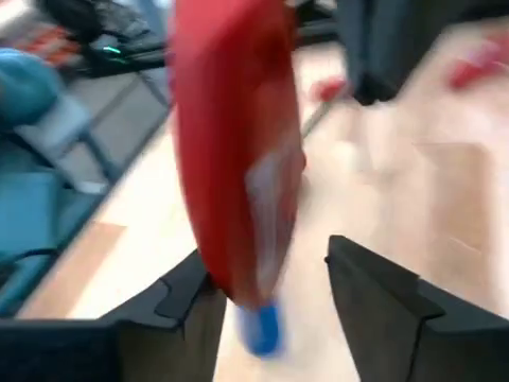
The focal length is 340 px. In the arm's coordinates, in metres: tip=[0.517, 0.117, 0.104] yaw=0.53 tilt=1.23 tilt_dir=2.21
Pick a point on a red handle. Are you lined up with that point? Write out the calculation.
Red handle: pixel (234, 159)
Going straight down, the gripper lands at: (329, 373)
Error right in the image ≈ 0.003 m
Error up in the image ≈ -0.021 m, ignoring height (the point only appears above the landing spot because of the viewpoint)
Image right, in the arm's axes = (cos(yaw), sin(yaw)) = (cos(0.53), sin(0.53)) = (0.863, 0.506)
Image up, in the arm's axes = (-sin(yaw), cos(yaw)) = (-0.506, 0.863)
Move = error right * image right + error up * image up = 0.003 * (0.863, 0.506) + (-0.021) * (-0.506, 0.863) = (0.013, -0.017) m
Goal = tip + move = (0.517, 0.117) + (0.013, -0.017) = (0.530, 0.100) m
Distance to move = sqrt(0.013^2 + (-0.017)^2) = 0.021 m
Lined up (within 0.02 m)? 0.021 >= 0.02, so no
